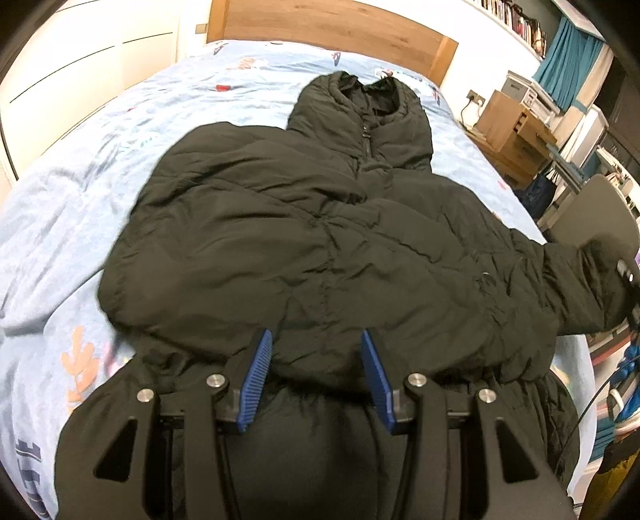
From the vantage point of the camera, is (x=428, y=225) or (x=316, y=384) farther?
(x=428, y=225)

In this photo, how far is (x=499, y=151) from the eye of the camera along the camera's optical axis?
45.71 inches

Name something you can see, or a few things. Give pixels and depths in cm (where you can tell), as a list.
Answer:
- black puffer jacket [320, 239]: 15.9 cm
- bed [119, 159]: 27.1 cm
- wooden headboard [331, 24]
- grey chair [591, 211]

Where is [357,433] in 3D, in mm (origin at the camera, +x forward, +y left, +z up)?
(127, -25, -102)

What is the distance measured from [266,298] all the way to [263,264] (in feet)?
0.069

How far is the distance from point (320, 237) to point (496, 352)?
0.544 ft

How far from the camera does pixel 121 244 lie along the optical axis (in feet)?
0.474

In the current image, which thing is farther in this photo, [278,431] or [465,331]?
[465,331]

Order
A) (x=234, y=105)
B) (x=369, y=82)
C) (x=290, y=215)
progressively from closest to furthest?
(x=290, y=215) < (x=234, y=105) < (x=369, y=82)

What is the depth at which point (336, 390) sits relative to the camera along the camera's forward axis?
0.139 m

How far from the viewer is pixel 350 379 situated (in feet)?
0.418

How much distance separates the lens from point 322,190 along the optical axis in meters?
0.196

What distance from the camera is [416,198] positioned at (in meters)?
0.292

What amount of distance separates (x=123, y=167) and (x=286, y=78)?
0.633 m

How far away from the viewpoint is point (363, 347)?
108 millimetres

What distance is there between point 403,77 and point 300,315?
1.319 meters

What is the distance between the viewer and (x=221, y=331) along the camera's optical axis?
12.3cm

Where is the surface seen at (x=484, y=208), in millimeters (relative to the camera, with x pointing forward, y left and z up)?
(325, -275, 99)
